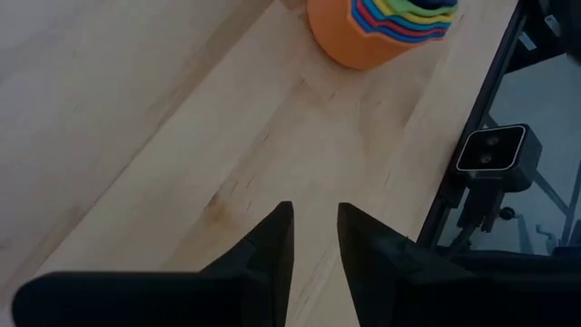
**Question:** How far back from the spot at pixel [34, 22] is the spot at pixel [518, 213] along the optical axis?
**Answer:** 1.411 metres

**Question:** depth of the spot at pixel [367, 111]
**Answer:** 0.226 metres

**Question:** I'd like to know the distance between the spot at pixel [138, 37] and the spot at pixel [367, 111].
**Answer:** 0.160 metres

**Question:** Looking at this photo, what's the depth of the spot at pixel [297, 201]?
**Answer:** 0.195 metres

**Question:** Depth check: is the spot at pixel [20, 126] in front of the spot at pixel [138, 37] from the camera's point of view?
**Answer:** yes

**Question:** How far does the spot at pixel [19, 231] lie from the point of view of this shot?
**Answer:** 0.136 metres

**Question:** Please compute the straight-line distance between the spot at pixel [518, 213] and the spot at pixel [297, 201].
**Answer:** 1.835 metres

